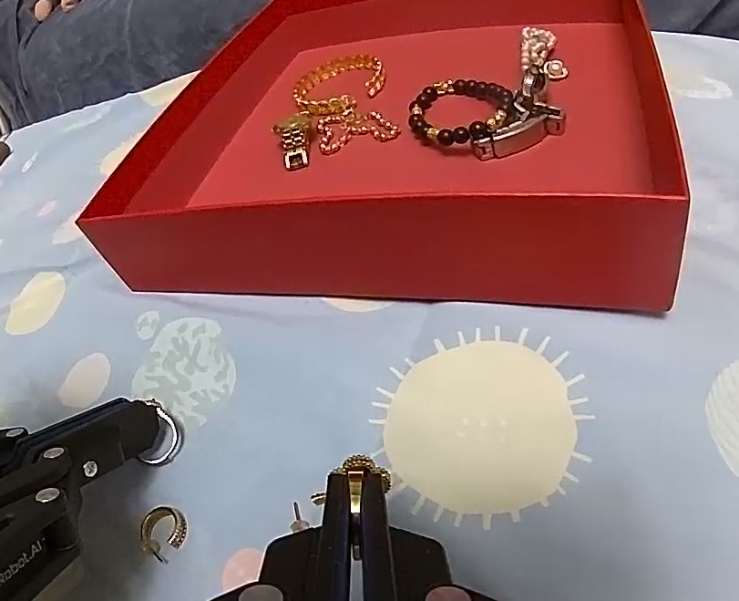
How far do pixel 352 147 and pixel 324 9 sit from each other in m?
0.15

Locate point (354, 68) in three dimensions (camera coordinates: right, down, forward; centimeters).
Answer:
(-0.9, -15.1, 34.5)

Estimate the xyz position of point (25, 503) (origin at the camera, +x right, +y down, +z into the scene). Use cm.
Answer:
(-8.7, 5.0, 11.6)

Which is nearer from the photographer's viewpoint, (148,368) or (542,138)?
(148,368)

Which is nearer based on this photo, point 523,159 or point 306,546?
point 306,546

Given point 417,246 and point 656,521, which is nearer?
point 656,521

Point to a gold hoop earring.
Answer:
(360, 472)

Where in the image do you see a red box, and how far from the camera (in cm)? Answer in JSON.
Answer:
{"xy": [383, 253], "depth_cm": 19.0}

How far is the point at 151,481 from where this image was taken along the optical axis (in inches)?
7.34

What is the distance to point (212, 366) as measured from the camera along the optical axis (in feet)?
0.70

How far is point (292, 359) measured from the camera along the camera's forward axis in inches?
8.04

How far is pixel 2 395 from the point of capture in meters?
0.24

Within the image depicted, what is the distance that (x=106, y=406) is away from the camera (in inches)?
7.31

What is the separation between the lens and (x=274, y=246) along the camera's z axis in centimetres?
20.1

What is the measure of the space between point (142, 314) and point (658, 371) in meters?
0.21

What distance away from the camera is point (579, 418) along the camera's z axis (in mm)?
161

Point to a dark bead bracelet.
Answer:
[460,112]

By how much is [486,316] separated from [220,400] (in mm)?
102

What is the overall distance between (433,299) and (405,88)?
0.17m

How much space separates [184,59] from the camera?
873mm

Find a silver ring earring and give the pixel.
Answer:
(164, 438)
